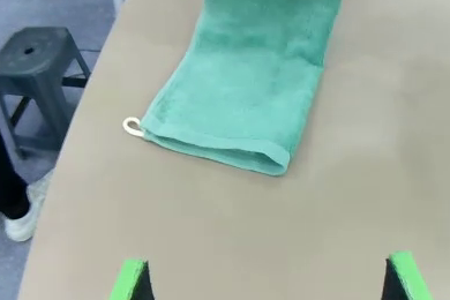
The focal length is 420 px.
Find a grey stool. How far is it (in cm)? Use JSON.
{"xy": [29, 68], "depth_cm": 119.0}
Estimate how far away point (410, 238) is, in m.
0.388
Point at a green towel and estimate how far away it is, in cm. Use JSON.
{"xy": [234, 104], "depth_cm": 48.2}
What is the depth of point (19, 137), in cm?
140.9
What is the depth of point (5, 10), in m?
2.105
